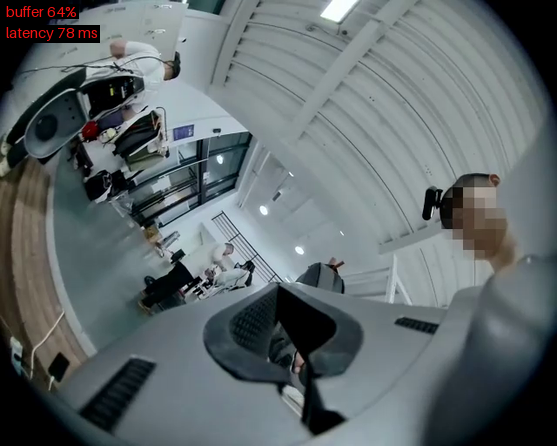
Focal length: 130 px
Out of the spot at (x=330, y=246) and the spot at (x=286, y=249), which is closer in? spot at (x=330, y=246)
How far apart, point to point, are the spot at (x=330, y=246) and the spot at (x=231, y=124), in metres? 5.31
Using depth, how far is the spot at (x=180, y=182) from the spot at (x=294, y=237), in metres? 5.08
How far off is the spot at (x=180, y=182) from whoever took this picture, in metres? 3.46
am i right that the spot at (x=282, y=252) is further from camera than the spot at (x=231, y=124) yes
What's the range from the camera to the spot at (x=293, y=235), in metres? 6.15
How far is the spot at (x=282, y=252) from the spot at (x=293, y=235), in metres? 1.49
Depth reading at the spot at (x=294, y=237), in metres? 6.17
